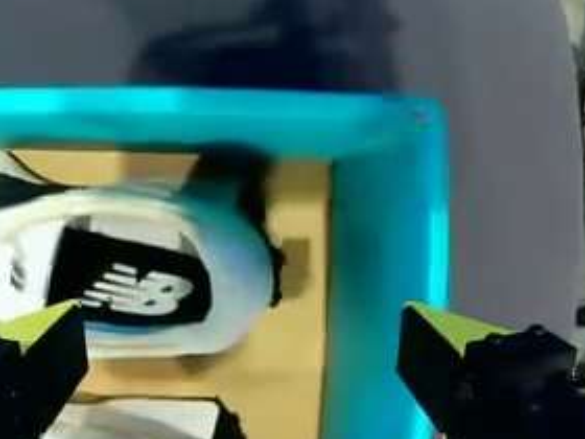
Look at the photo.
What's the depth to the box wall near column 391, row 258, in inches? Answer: 7.4 in
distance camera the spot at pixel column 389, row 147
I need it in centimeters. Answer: 18.5 cm
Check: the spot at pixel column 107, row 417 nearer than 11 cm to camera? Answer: no
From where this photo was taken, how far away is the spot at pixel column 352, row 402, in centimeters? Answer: 23.7 cm
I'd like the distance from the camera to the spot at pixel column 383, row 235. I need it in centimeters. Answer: 19.8 cm
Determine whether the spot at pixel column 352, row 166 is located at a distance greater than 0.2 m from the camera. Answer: yes
